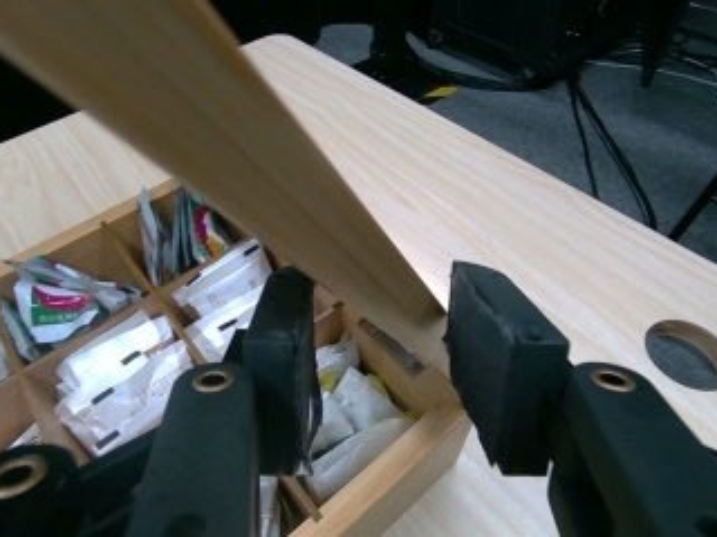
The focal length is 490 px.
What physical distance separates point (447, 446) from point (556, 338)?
160 mm

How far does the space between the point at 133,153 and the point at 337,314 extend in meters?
0.32

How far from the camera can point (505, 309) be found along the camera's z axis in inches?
3.21

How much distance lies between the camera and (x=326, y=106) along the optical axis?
0.49 meters

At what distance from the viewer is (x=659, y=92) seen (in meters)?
1.65

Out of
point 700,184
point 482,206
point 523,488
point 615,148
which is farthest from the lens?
point 615,148

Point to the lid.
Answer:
(202, 124)

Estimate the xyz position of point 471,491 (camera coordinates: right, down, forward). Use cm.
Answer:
(5.9, 11.7, 25.6)

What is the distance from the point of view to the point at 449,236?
0.38 meters

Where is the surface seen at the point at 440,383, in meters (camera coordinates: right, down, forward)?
(0.035, 0.050, 0.214)

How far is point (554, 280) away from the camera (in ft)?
1.14

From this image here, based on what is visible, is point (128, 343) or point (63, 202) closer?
point (128, 343)

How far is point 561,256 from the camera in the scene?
36.1 centimetres

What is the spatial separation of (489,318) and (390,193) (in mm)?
333

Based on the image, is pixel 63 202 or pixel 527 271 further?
pixel 63 202

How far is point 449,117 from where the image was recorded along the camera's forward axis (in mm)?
1577

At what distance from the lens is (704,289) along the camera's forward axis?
13.42 inches
